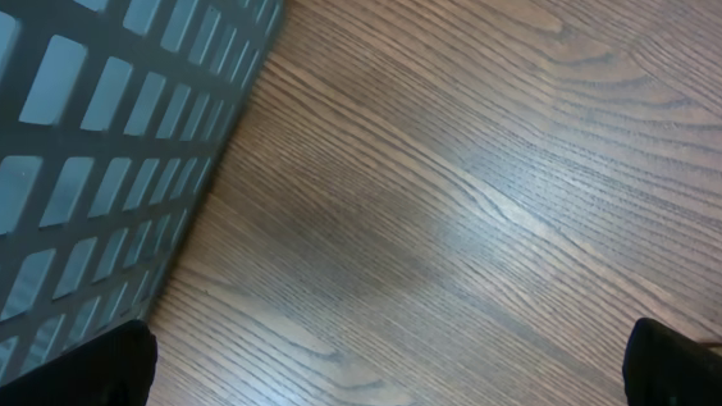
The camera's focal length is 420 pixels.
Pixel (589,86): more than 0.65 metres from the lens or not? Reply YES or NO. NO
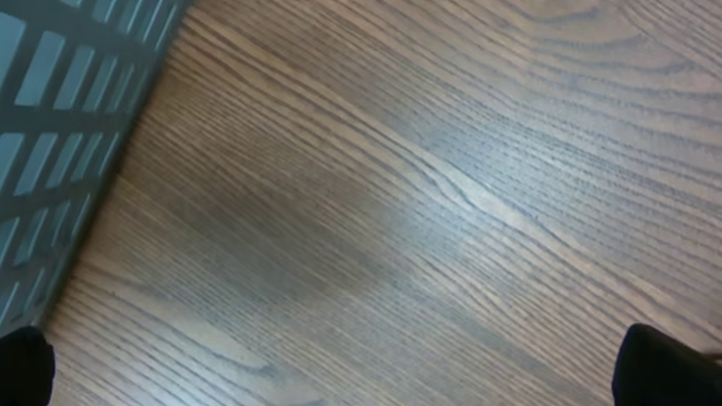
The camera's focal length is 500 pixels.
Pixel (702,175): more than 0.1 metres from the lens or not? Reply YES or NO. YES
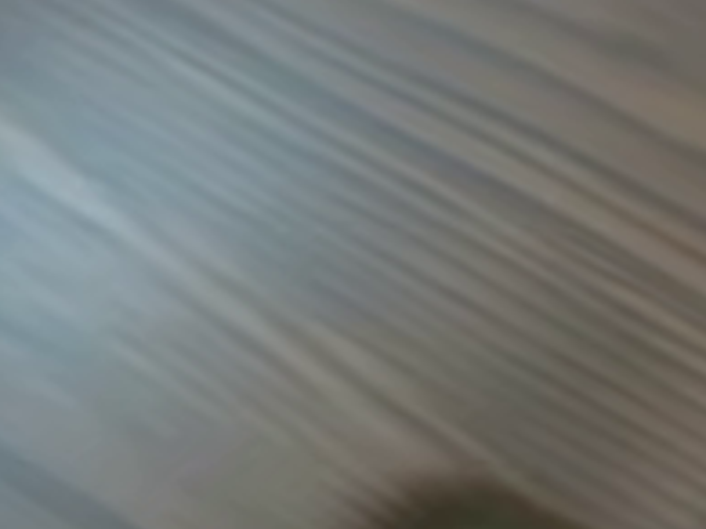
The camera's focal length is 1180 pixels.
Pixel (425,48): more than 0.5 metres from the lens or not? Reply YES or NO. NO
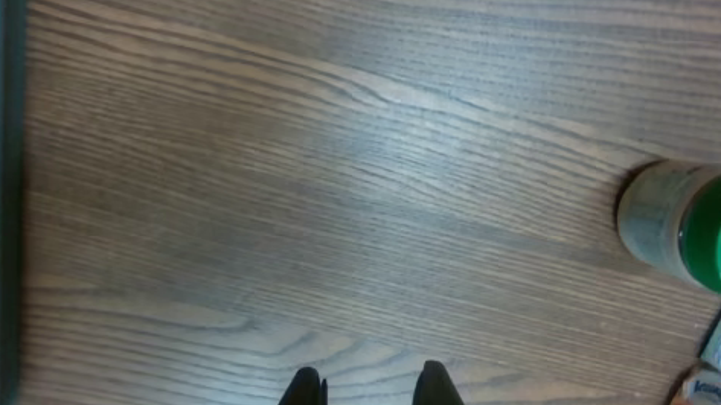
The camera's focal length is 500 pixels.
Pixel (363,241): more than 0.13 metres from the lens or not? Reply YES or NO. YES
